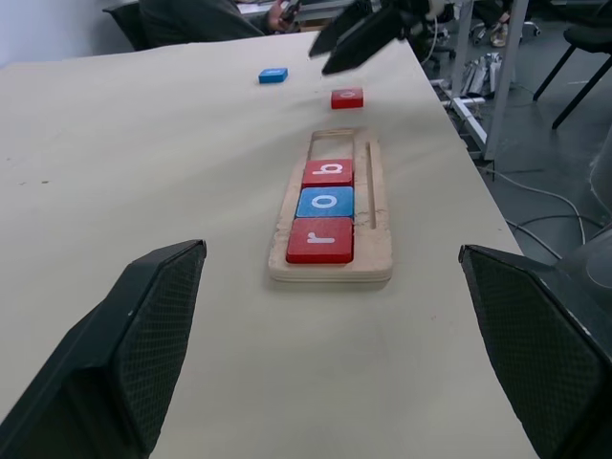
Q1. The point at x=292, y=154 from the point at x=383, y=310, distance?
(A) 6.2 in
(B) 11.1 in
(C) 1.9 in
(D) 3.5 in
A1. (A)

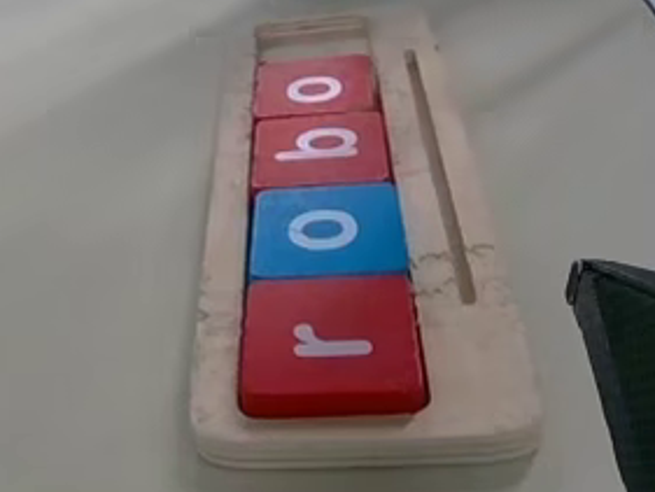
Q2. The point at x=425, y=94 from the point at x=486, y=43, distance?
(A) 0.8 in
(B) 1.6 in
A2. (B)

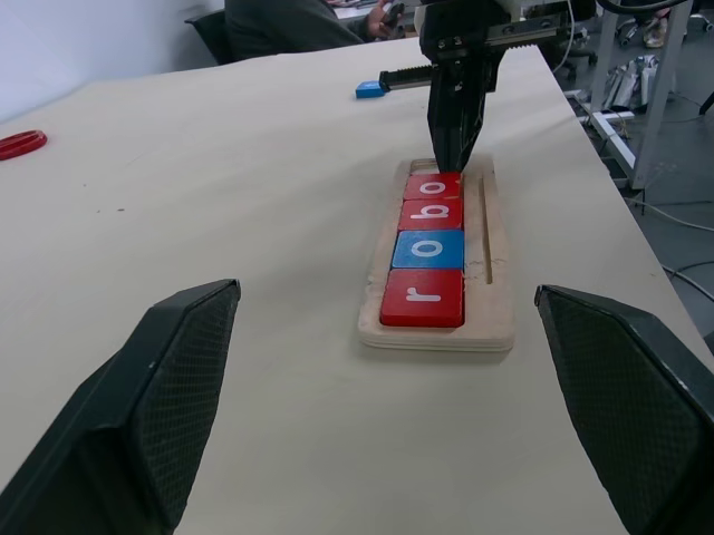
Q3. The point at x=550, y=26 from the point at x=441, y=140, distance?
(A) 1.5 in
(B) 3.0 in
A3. (B)

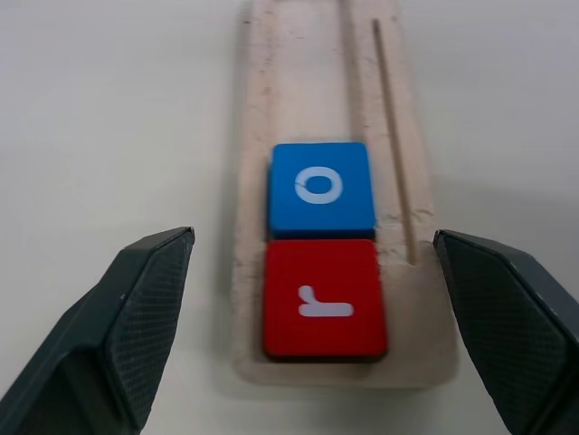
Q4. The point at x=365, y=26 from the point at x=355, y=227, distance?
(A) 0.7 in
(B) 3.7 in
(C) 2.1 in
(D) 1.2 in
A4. (B)

